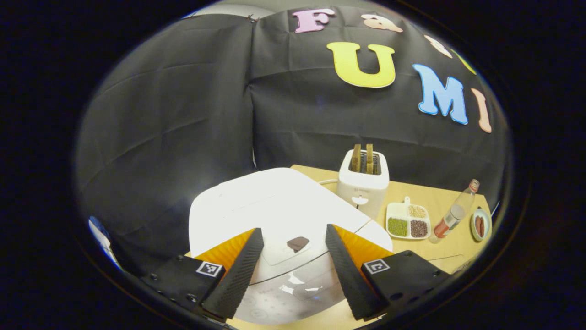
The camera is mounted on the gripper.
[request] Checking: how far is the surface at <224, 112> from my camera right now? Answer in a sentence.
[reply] The surface at <224, 112> is at a depth of 74.3 centimeters.
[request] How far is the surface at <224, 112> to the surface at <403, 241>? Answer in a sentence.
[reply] The distance separating the surface at <224, 112> and the surface at <403, 241> is roughly 105.6 centimeters.
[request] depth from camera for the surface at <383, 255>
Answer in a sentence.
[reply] The surface at <383, 255> has a depth from the camera of 7.6 centimeters.
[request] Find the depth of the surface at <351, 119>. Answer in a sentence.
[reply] The depth of the surface at <351, 119> is 64.3 centimeters.
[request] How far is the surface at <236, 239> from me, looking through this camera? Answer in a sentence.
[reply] Along the camera's viewing axis, the surface at <236, 239> is 11.7 centimeters out.
